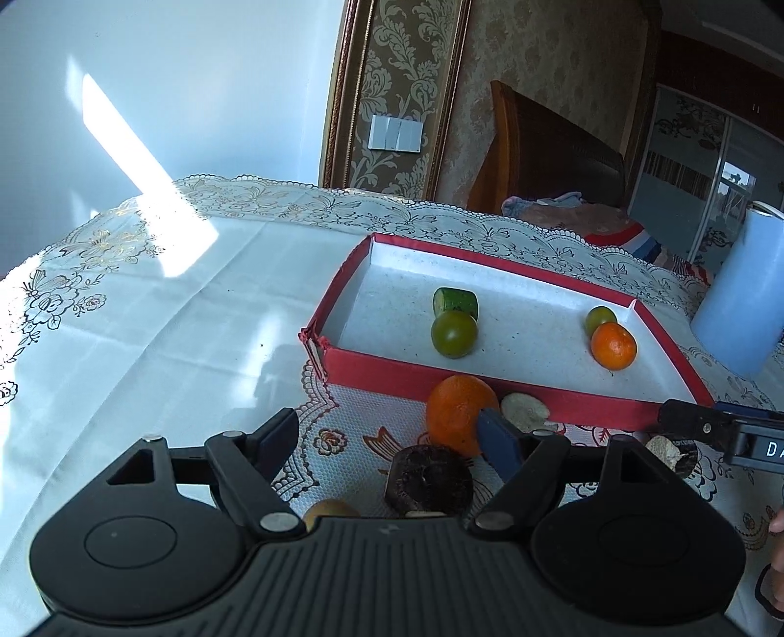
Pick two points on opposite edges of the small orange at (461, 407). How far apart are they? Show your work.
Actual span ≈ 3.7 cm
Opposite edges: (445, 445), (475, 377)
Span in the image = √((475 - 445)² + (445 - 377)²) = 74 px
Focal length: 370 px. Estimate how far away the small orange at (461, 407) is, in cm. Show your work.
Depth = focal length × actual span / span in the image = 370 × 3.7 / 74 = 18.5 cm
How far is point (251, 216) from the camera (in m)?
0.442
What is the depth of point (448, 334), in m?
0.247
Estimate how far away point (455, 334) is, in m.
0.247
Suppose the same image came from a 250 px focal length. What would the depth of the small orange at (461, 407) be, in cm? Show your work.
Depth = focal length × actual span / span in the image = 250 × 3.7 / 74 = 12.5 cm
